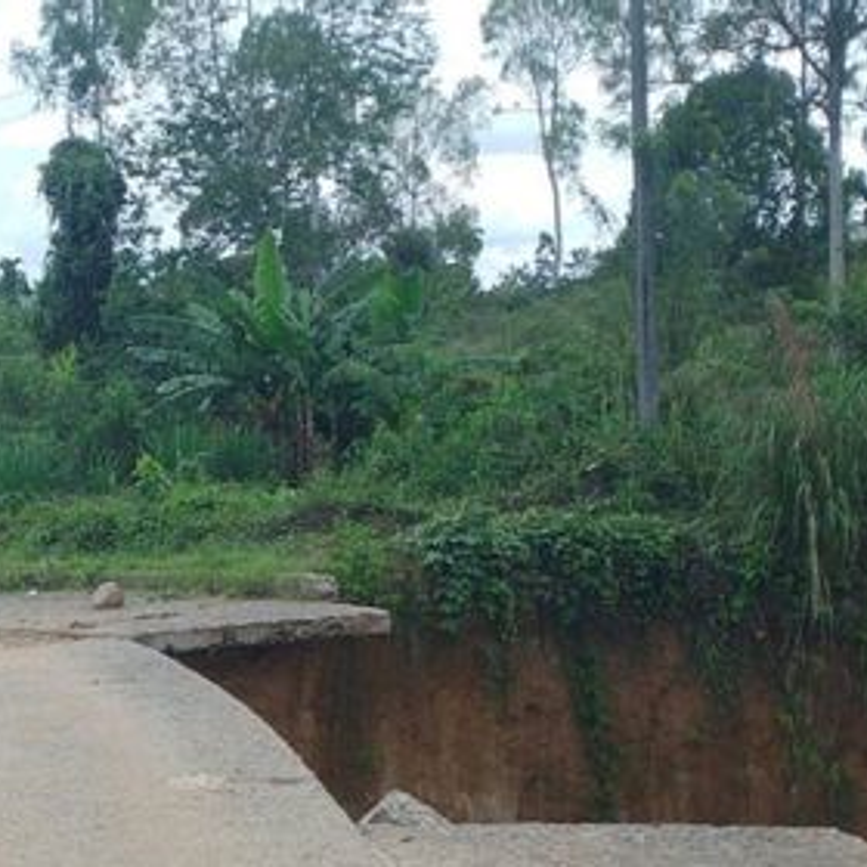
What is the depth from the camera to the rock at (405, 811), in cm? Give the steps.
Edge pixels: (358, 822), (452, 823)
Real size across the line of sight: about 39.8 cm
Size in the image = sqrt((452 - 358)^2 + (823 - 822)^2) = 94 px
Focal length: about 1720 px
Depth = focal length * real size / size in the image = 1720 * 39.8 / 94 = 728.3 cm
